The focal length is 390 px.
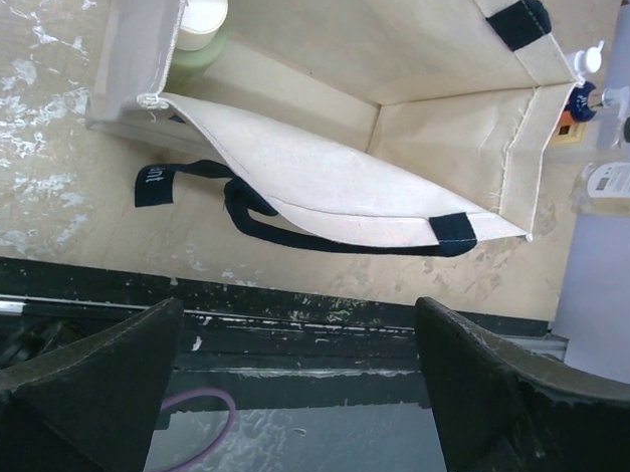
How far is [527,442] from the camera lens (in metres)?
0.070

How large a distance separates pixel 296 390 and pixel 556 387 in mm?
470

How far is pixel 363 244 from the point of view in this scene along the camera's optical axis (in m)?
0.273

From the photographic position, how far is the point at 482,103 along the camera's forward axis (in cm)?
37.0

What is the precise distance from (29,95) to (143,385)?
0.344m

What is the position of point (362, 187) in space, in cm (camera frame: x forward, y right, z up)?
(30.8, 3.7, 3.8)

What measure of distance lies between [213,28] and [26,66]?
196 mm

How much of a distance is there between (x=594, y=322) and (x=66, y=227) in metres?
0.918

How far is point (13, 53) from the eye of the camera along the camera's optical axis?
0.333 metres

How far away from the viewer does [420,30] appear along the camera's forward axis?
0.323 m

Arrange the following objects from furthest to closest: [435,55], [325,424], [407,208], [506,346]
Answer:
[325,424], [435,55], [407,208], [506,346]

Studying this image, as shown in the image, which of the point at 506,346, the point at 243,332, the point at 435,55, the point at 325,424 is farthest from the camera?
the point at 325,424

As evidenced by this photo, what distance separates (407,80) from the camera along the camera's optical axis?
1.371 ft

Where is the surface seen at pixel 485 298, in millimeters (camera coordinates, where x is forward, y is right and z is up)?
(680, 301, -110)

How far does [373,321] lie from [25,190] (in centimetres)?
43.5

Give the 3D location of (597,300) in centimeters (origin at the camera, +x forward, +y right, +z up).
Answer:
(77.5, 57.2, -13.1)

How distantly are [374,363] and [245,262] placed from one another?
249 millimetres

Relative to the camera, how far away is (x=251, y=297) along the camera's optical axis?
467mm

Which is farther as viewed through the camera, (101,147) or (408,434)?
(408,434)

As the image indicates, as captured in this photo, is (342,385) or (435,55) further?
(342,385)

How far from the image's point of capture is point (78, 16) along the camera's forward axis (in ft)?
1.154

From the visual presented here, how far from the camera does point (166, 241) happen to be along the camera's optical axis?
0.410 m

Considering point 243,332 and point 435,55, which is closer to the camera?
point 435,55
